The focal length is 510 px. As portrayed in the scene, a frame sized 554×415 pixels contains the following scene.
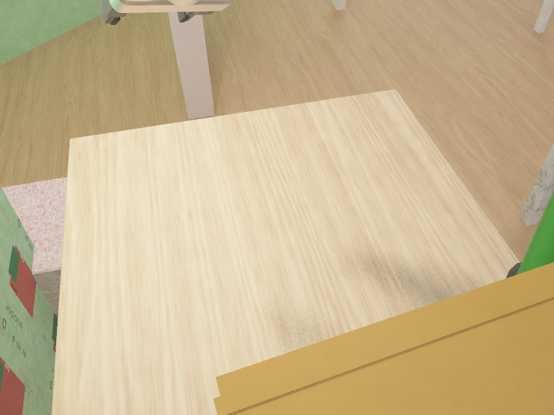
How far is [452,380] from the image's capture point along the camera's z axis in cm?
21.9

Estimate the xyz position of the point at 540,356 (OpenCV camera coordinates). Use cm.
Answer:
(11.6, 6.6, 22.6)

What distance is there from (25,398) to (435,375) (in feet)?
3.40

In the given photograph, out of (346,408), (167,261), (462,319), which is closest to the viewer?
(346,408)

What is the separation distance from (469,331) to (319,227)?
24.97 inches

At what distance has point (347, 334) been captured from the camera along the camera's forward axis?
234 millimetres

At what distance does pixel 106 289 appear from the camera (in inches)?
31.01

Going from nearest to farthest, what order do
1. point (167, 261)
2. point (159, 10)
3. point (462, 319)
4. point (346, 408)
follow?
1. point (346, 408)
2. point (462, 319)
3. point (159, 10)
4. point (167, 261)

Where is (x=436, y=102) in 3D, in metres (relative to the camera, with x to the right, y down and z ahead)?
(0.805, -0.532, 2.578)

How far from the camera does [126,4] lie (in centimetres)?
49.7

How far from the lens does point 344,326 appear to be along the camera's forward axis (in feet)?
2.42

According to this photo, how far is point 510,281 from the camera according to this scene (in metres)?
0.25

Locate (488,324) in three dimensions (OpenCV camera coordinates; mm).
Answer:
(98, 54, 237)

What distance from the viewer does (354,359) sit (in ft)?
0.74

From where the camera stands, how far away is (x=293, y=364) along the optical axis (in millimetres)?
224

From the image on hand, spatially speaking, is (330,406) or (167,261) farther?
(167,261)

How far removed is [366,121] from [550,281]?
2.788 ft

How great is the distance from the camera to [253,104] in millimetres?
2586

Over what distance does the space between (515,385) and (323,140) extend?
2.763 feet

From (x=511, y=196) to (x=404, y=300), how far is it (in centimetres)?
155.9

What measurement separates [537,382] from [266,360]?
0.12m

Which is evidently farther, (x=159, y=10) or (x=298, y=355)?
(x=159, y=10)

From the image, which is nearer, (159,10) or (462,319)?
(462,319)
